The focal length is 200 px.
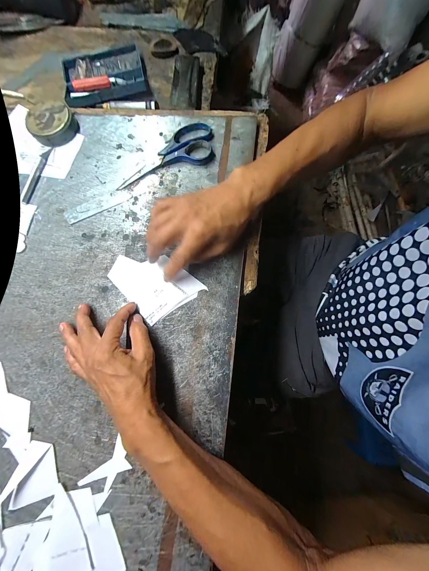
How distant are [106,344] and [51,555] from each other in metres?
0.24

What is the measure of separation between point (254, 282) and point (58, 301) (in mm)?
287

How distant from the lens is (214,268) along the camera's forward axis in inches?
11.75

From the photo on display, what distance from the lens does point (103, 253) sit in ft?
1.02

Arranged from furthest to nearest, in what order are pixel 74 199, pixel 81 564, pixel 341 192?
pixel 341 192, pixel 74 199, pixel 81 564

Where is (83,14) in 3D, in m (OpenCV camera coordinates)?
(-0.313, -0.648, 0.487)

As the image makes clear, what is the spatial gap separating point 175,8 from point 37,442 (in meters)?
0.93

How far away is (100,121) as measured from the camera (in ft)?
1.20

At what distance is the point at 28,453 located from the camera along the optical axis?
9.86 inches

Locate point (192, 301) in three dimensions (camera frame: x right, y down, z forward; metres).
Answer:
(-0.032, 0.023, 0.291)

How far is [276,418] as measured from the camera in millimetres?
1080

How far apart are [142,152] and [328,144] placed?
0.29m

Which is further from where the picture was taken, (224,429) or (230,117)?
(230,117)

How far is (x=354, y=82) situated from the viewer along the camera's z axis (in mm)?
1059

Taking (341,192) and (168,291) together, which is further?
(341,192)

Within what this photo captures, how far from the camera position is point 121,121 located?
1.191 feet

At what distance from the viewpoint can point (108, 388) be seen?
0.21 meters

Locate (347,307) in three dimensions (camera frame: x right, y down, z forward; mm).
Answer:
(195, 33, 296)

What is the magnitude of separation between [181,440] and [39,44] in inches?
32.42

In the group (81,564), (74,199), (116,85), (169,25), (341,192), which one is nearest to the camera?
(81,564)

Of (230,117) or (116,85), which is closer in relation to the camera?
(230,117)

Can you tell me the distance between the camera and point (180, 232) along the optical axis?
9.38 inches

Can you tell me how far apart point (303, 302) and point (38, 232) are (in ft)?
1.76
